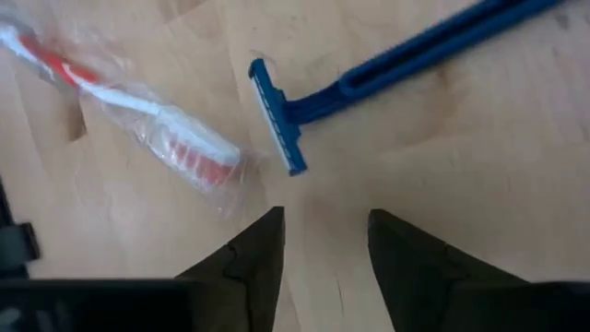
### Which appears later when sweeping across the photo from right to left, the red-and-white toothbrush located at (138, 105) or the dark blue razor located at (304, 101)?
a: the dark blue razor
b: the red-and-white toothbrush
b

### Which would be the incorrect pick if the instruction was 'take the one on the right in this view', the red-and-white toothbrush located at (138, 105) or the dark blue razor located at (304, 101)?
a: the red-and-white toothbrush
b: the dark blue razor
a

